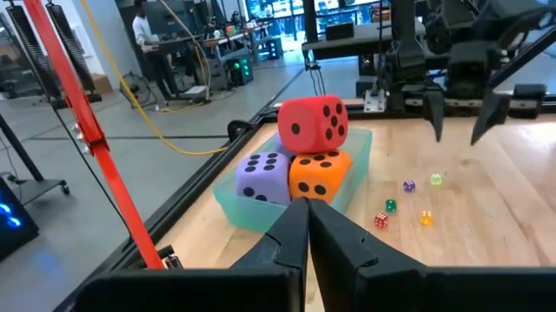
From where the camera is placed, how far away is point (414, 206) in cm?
40.9

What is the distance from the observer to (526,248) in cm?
31.9

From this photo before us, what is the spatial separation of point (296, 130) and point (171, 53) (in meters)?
4.344

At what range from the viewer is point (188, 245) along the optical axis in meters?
0.411

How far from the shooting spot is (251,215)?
390 millimetres

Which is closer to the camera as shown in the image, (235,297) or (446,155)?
(235,297)

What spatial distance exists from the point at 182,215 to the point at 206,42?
4406mm

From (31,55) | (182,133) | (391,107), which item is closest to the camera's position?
(31,55)

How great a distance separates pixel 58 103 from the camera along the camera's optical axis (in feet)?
0.732

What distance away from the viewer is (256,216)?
0.386m

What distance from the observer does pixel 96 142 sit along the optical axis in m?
0.227

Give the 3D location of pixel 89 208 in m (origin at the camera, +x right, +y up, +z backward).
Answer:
(-1.445, -0.377, -2.105)

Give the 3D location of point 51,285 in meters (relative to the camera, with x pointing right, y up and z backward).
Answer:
(-1.215, -0.676, -1.479)

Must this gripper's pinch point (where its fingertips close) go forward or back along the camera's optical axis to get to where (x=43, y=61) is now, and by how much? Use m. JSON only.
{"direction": "forward", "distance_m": 0.105}

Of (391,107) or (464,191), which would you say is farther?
(391,107)

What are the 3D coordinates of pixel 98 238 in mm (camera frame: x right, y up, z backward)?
(-1148, -507, -1760)

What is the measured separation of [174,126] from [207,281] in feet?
12.446

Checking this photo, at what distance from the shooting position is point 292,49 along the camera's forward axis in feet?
17.115

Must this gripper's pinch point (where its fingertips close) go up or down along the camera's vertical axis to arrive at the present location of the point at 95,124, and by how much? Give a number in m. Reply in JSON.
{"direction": "up", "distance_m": 0.047}

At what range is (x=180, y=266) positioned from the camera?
21.3 cm

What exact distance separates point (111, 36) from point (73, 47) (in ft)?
18.240

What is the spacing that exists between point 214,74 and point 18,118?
149.01 inches

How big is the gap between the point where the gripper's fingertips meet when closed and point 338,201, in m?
0.285

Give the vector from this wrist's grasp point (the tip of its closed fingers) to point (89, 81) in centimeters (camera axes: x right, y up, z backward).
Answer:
(-16.8, 8.3, -12.1)

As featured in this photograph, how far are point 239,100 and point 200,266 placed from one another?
12.881 feet

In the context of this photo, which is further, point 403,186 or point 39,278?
point 39,278

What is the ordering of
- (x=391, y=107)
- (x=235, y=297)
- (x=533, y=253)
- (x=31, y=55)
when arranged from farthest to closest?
(x=391, y=107)
(x=533, y=253)
(x=31, y=55)
(x=235, y=297)
